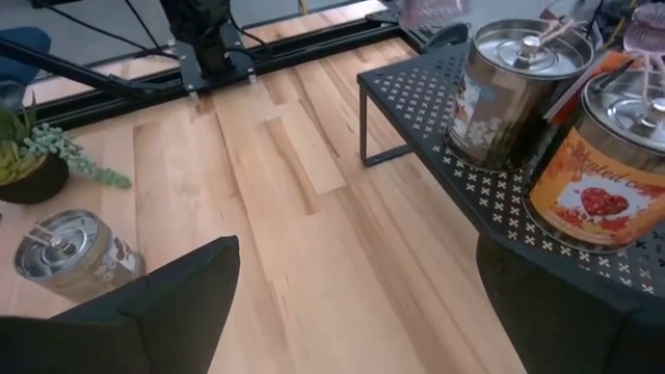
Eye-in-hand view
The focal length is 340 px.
With respect to the fingers, the orange label located at [596, 197] is located on the right.
To be level with the orange label located at [596, 197], the gripper must still advance 8.4 cm.
Judging by eye, the tin located at [73, 256] is 31.0 cm from the camera.
To line the gripper up with the tin located at [73, 256], it needs to move 24.9 cm left.
In the eye-in-hand camera, the up/down gap between the gripper's aim and the tin located at [73, 256] is 11.1 cm down.
